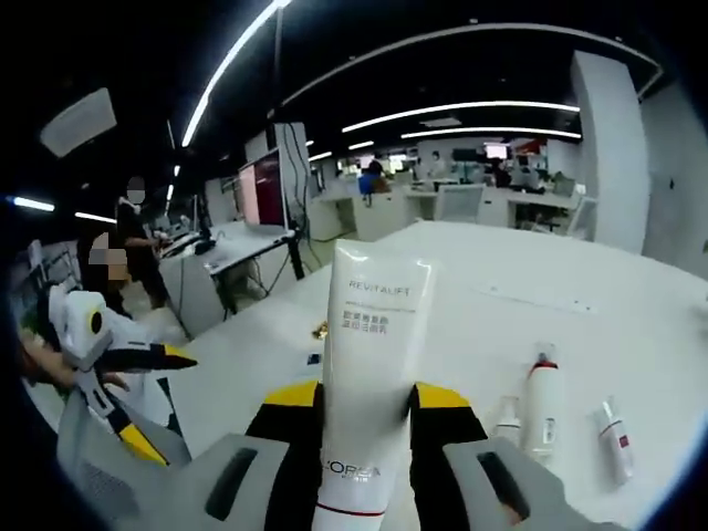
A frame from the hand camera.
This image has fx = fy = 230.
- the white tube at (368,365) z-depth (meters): 0.099
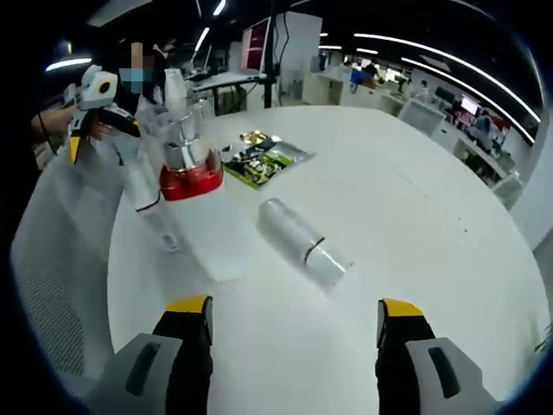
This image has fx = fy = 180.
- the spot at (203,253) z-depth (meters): 0.124
